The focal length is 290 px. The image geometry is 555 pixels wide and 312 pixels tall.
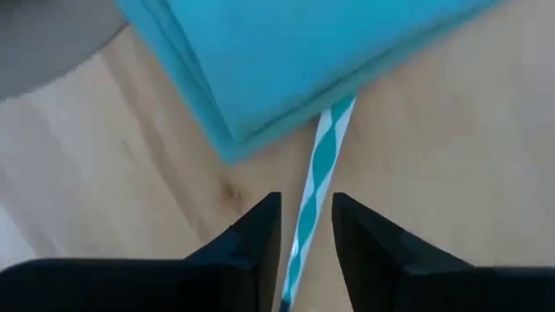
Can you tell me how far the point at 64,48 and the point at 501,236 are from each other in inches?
10.16

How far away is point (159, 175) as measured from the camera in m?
0.17

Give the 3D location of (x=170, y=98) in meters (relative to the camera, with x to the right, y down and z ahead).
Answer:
(-0.057, -0.031, 0.157)

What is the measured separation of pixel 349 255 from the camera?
84mm

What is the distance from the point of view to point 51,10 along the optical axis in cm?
15.3

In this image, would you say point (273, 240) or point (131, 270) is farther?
point (273, 240)

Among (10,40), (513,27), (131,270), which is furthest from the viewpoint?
(10,40)

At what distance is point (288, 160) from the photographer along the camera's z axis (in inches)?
6.20

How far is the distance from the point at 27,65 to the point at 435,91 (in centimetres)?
21.8

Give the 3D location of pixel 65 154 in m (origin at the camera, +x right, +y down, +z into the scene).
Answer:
(-0.125, -0.001, 0.171)

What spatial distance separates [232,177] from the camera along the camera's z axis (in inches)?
6.43

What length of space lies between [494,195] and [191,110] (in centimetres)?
16.6

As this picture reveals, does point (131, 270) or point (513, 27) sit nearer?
point (131, 270)

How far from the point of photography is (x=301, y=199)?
0.528 feet

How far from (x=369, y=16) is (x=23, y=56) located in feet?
0.61

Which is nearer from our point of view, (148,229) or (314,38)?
(314,38)

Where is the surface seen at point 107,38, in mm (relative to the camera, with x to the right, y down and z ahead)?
(-90, -62, 154)

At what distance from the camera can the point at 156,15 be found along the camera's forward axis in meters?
0.14

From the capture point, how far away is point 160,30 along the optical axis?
14.5 cm

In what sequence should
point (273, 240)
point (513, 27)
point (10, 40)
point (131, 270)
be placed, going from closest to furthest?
point (131, 270) → point (273, 240) → point (513, 27) → point (10, 40)

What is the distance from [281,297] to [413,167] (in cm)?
10.9

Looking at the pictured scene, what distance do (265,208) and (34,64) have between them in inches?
6.44

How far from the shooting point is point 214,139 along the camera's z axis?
0.15 m
